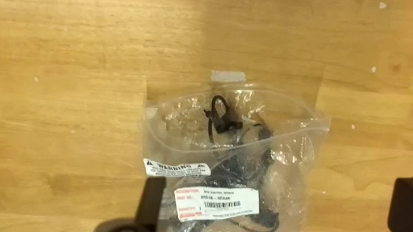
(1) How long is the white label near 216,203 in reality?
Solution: Along its longest axis, the white label near 216,203 measures 115 millimetres.
